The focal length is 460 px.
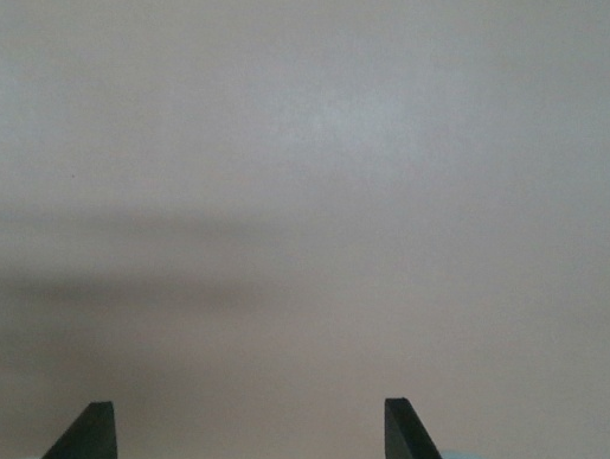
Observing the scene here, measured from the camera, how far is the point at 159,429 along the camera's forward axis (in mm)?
636

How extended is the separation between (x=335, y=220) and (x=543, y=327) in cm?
33.2

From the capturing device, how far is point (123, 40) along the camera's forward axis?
0.561 m

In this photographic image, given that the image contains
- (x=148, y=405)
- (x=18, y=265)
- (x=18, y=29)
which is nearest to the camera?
(x=18, y=29)

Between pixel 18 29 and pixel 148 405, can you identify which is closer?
pixel 18 29

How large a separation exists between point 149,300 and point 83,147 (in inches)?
8.56

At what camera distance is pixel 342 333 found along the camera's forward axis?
2.079 feet

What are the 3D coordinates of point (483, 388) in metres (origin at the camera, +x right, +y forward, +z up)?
(0.255, 0.659, -0.227)

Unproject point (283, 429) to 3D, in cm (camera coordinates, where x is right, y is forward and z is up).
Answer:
(-3.1, 64.8, -28.7)

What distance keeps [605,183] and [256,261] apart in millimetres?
478

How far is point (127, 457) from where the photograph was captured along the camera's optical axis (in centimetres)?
63.8

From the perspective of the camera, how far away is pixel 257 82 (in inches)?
22.80

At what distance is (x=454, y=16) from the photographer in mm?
583

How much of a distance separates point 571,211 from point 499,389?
10.50 inches

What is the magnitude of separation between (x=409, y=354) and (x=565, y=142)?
34.9 centimetres

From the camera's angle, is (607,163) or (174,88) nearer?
(174,88)

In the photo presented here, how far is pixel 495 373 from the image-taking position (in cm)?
65.7

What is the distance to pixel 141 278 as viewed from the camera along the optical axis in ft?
1.981

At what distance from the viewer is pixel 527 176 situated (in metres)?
0.619

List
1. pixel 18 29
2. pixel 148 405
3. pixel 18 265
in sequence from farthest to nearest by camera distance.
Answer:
1. pixel 148 405
2. pixel 18 265
3. pixel 18 29

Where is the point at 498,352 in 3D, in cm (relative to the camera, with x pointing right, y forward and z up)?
(27.1, 65.3, -17.4)

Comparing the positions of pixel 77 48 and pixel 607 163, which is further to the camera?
pixel 607 163

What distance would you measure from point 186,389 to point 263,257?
217mm
